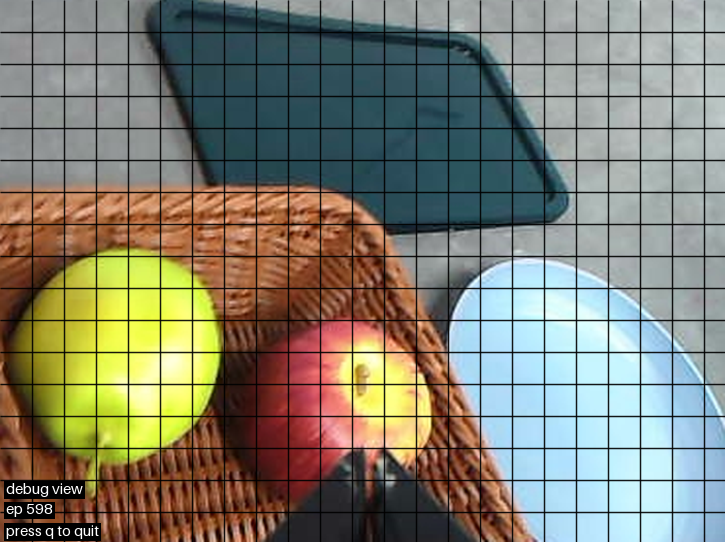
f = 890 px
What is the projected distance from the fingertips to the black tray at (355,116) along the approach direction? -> I'd say 18 inches.
